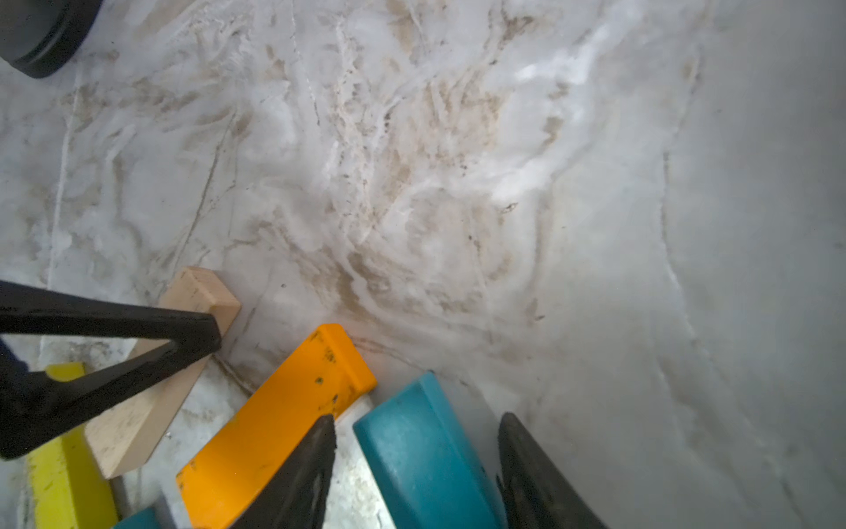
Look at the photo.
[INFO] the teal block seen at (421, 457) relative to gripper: Right 0.1 cm, down 0.3 cm and back 0.6 cm.
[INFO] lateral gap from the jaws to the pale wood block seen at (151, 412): Left 11.6 cm.
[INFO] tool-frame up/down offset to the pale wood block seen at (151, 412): Down 2.3 cm.
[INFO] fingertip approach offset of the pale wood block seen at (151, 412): 2.4 cm.
